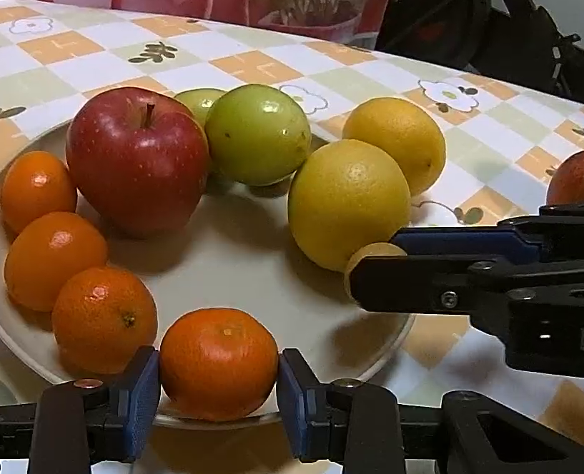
Input: I want to know how far the surface at (213, 467) is from the camera.
Output: about 7 inches
Input: Let me know whether the surface at (72, 131) is farther from the camera than 3 inches.
Output: yes
Input: What's the depth of the surface at (202, 183) in this frame?
Output: about 9 inches
Input: Does the gap between the lens and the surface at (422, 50) exceed 90 inches?
Output: no
Input: Now find how far the surface at (469, 249) is from the surface at (252, 418).
Output: about 4 inches
Input: which of the surface at (252, 418) and the surface at (469, 249) does the camera see from farther away
Output: the surface at (469, 249)
Input: Estimate, in the real 3D scene, the distance from the surface at (68, 288) to the surface at (72, 131).
Output: about 3 inches
Input: How far is the surface at (213, 467) located from the surface at (422, 50)?
Output: about 57 inches
